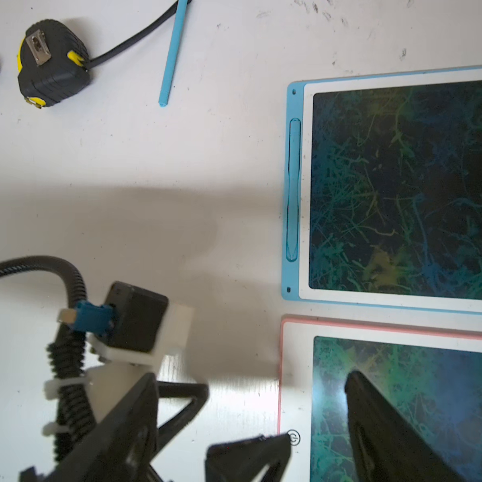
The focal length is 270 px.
finger-to-light-blue stylus at pixel <173, 54> gap: 0.306 m
the blue-edged tablet at pixel <461, 187> offset above or below gripper aim (wrist camera): 0.023 m up
end effector tip to the pink-edged writing tablet at pixel <461, 408> distance: 0.223 m
the blue-edged tablet at pixel <461, 187> offset from gripper (L/R): 0.178 m to the right
